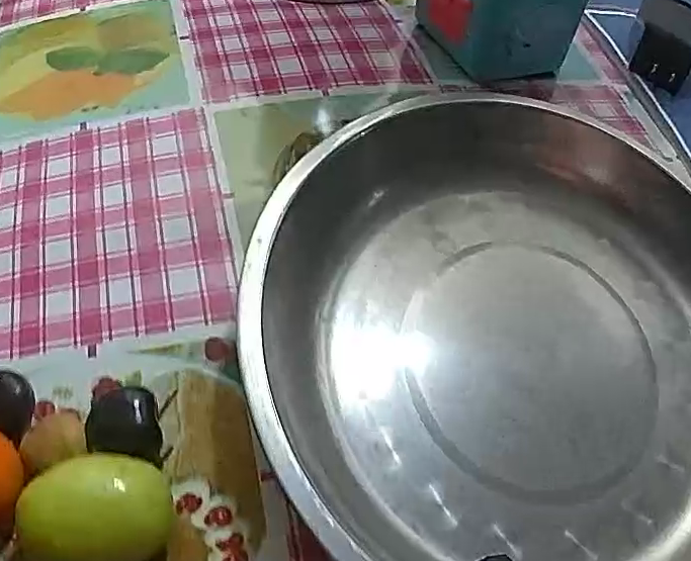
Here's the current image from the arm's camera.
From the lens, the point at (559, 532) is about 20 centimetres away.
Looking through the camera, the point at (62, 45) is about 32 centimetres away.
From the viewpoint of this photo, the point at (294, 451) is 18 centimetres away.
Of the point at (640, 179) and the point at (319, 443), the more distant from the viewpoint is the point at (640, 179).
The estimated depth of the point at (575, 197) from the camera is 28 centimetres.
